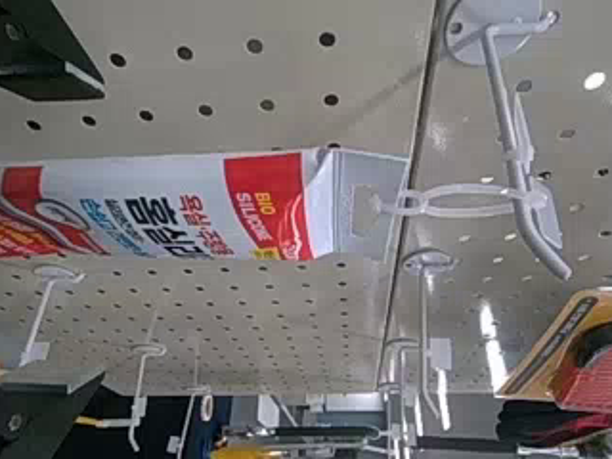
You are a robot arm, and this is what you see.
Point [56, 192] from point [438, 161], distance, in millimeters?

174

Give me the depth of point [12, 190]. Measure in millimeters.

111

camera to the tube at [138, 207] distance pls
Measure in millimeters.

109

